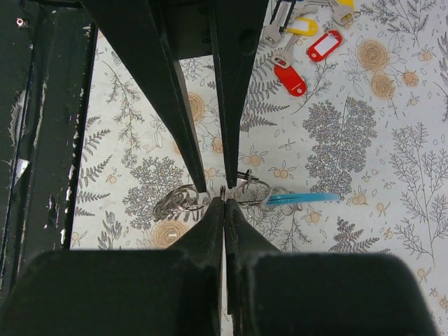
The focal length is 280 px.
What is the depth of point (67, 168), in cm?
30.3
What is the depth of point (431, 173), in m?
0.325
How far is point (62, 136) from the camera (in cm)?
30.6
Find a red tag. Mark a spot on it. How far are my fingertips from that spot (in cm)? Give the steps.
Where the fingertips would meet: pixel (225, 205), depth ≈ 14.9 cm
Red tag: pixel (332, 38), depth ≈ 33.1 cm
Forward = object depth − fingertip depth = 33.1 − 14.9 = 18.2 cm
Right of the fingertips ≈ 12.9 cm
Down from the fingertips ≈ -18.0 cm
Distance = √(forward² + right² + down²) = √(18.2² + 12.9² + (-18.0)²) = 28.7 cm
